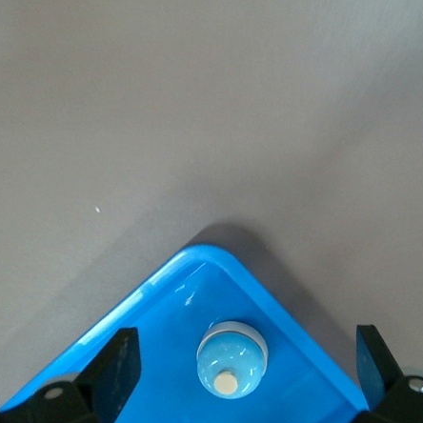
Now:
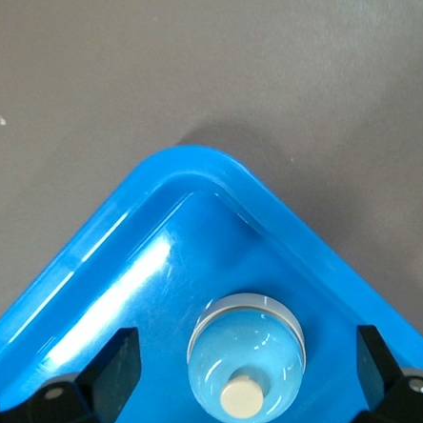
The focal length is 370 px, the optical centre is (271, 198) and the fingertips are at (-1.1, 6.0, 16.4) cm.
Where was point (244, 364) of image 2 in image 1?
[228, 365]
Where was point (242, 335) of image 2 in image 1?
[229, 348]
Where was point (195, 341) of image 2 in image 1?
[202, 347]
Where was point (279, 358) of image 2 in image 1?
[249, 363]
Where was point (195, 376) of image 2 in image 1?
[201, 368]
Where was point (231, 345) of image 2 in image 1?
[222, 353]
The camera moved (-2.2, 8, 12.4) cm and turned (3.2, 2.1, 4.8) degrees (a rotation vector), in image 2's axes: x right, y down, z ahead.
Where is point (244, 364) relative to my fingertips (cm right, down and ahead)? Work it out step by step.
Match in image 1: (228, 365)
Lens distortion: small
Corrected for the turn = (228, 365) rotated by (-3.2, -2.1, -4.8) degrees = (228, 395)
Shift in y = 395 − 364 = 31 px
Pixels from centre = 395 − 198 = 197 px
Depth = (focal length × move down − pixels from centre × move ahead) ÷ shift = (370 × 8 − 197 × 12.4) ÷ 31 = (2960 − 2442.8) ÷ 31 = 517.2 ÷ 31 = 16.7 cm
Right of the camera = (x − centre x) × depth ÷ focal length = (244 − 271) × 16.7 ÷ 370 = -1.2 cm
Down from the camera = (y − centre y) × depth ÷ focal length = (364 − 198) × 16.7 ÷ 370 = 7.5 cm
From the fingertips = (right, down, depth) − fingertips = (-1.2, 7.5, 16.7) − (-1.1, 6.0, 16.4) = (-0.1, 1.5, 0.3) cm
Between the fingers? maybe
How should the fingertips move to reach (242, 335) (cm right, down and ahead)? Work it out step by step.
Match in image 1: (229, 348)
Lens distortion: small
Corrected for the turn = (229, 348) rotated by (-3.2, -2.1, -4.8) degrees = (228, 377)
Shift in y = 377 − 335 = 42 px
Pixels from centre = 377 − 198 = 179 px
Depth = (focal length × move down − pixels from centre × move ahead) ÷ shift = (370 × 8 − 179 × 12.4) ÷ 42 = (2960 − 2219.6) ÷ 42 = 740.4 ÷ 42 = 17.6 cm
Right of the camera = (x − centre x) × depth ÷ focal length = (242 − 271) × 17.6 ÷ 370 = -1.4 cm
Down from the camera = (y − centre y) × depth ÷ focal length = (335 − 198) × 17.6 ÷ 370 = 6.5 cm
From the fingertips = (right, down, depth) − fingertips = (-1.4, 6.5, 17.6) − (-1.1, 6.0, 16.4) = (-0.3, 0.5, 1.2) cm
Between the fingers? maybe
